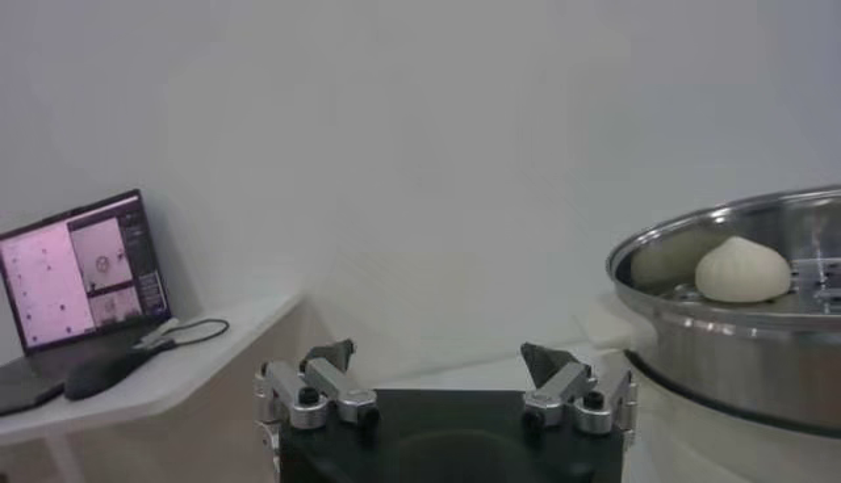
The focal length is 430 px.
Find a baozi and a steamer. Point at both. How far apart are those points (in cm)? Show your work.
Baozi: at (743, 269), depth ~ 38.8 cm
Steamer: at (736, 348), depth ~ 25.0 cm
Gap in the image plane ~ 11.4 cm
Depth gap = 38.8 - 25.0 = 13.8 cm
Distance = sqrt(gap in the image plane**2 + depth gap**2) = sqrt(11.4**2 + 13.8**2) = 17.9 cm
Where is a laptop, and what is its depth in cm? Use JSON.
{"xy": [79, 276], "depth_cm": 79.6}
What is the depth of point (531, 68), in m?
0.65
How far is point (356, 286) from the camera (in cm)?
76.6
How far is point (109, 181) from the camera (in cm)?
79.8
